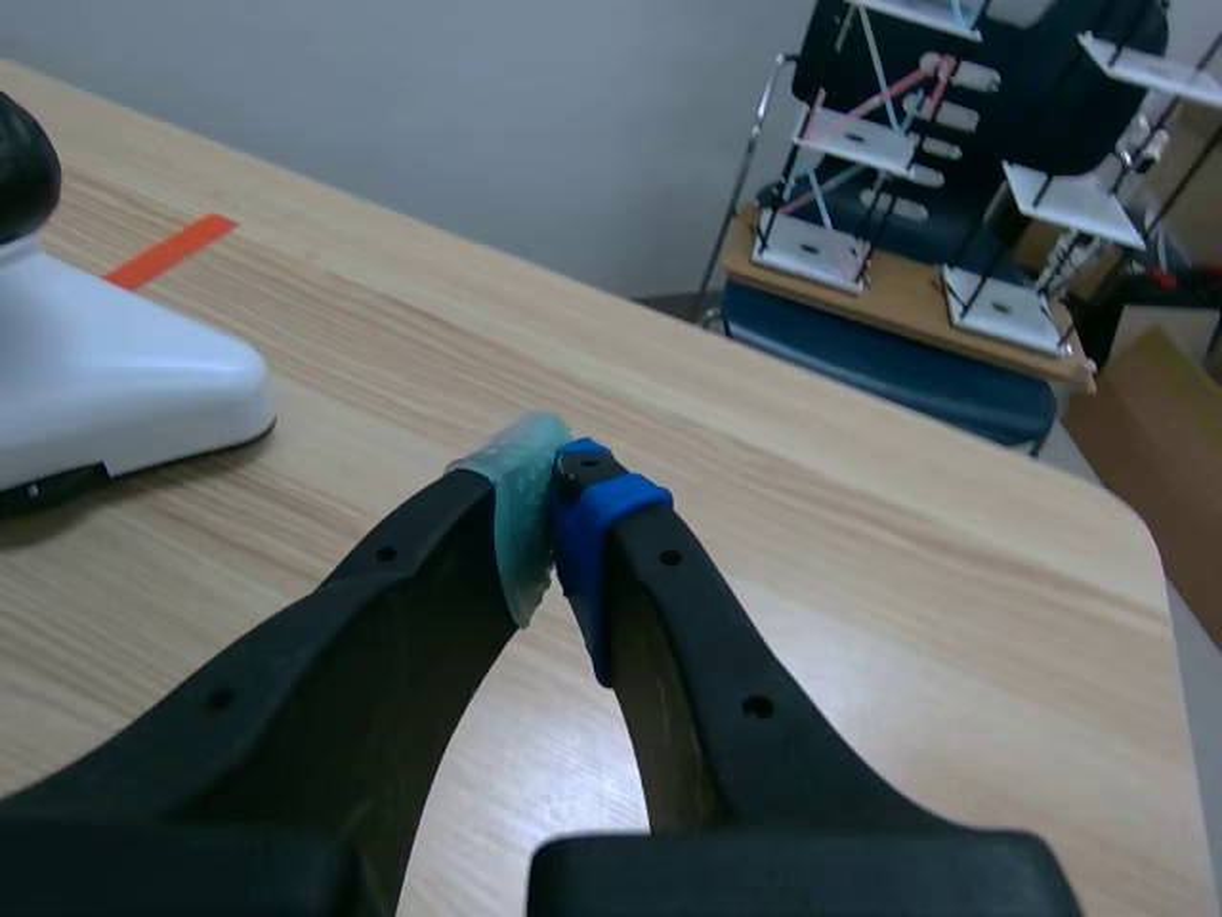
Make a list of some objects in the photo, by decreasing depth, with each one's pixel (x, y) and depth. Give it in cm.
- cardboard box: [1150, 432], 135.2 cm
- cardboard box: [1032, 251], 108.0 cm
- white shelf rack: [797, 247], 100.9 cm
- wooden board: [904, 297], 98.2 cm
- white shelf rack: [1007, 312], 96.1 cm
- dark blue chair: [1053, 111], 94.9 cm
- white shelf rack: [865, 142], 90.3 cm
- white shelf rack: [1081, 203], 87.0 cm
- white shelf rack: [1133, 67], 85.3 cm
- orange tape strip: [197, 235], 41.2 cm
- wooden board: [986, 625], 32.3 cm
- white and black device: [100, 381], 27.0 cm

